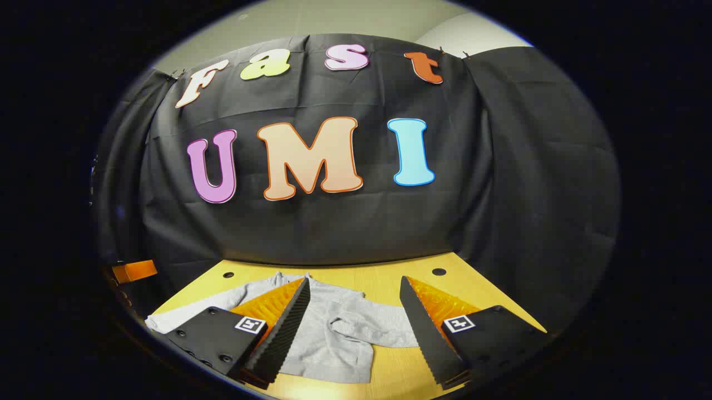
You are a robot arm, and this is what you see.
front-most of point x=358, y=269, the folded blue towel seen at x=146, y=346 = not in this picture
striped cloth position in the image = striped cloth not visible
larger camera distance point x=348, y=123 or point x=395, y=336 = point x=348, y=123
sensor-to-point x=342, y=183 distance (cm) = 65
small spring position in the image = no small spring visible
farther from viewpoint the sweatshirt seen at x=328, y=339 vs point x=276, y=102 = point x=276, y=102
